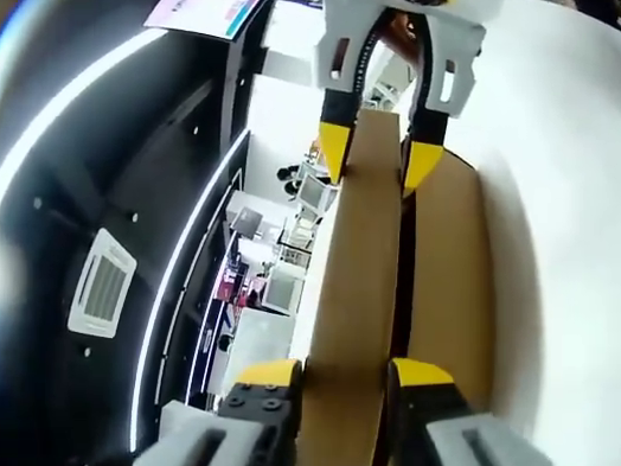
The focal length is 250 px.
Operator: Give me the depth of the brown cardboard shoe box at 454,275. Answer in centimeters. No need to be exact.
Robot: 16 cm
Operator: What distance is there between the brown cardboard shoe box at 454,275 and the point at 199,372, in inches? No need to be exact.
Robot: 242 in
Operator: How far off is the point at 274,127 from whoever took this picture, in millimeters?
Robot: 5419 mm
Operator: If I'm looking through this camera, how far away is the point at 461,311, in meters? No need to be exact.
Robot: 0.15 m
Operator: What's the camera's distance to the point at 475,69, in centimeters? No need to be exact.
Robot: 27 cm
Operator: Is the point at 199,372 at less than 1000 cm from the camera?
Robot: yes
